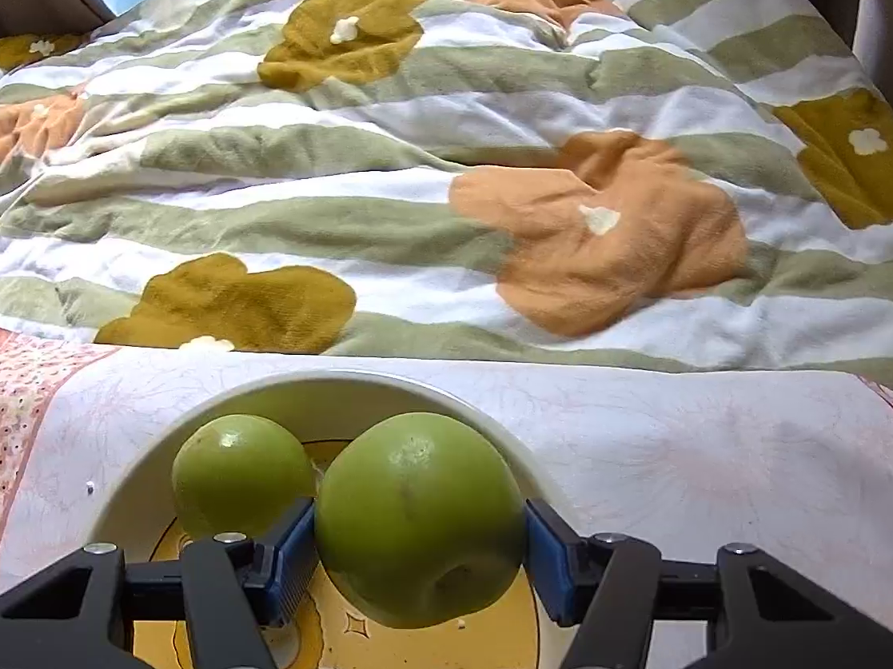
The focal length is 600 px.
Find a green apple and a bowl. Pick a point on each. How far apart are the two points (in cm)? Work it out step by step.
Green apple: pixel (417, 514), depth ≈ 11.5 cm
Bowl: pixel (328, 406), depth ≈ 23.4 cm
Difference in the image plane ≈ 3.7 cm
Depth difference = 23.4 − 11.5 = 11.9 cm
Distance = √(difference in the image plane² + depth difference²) = √(3.7² + 11.9²) = 12.5 cm
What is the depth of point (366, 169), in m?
0.629
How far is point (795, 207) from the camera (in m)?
0.492
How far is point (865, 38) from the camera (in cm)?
77.9
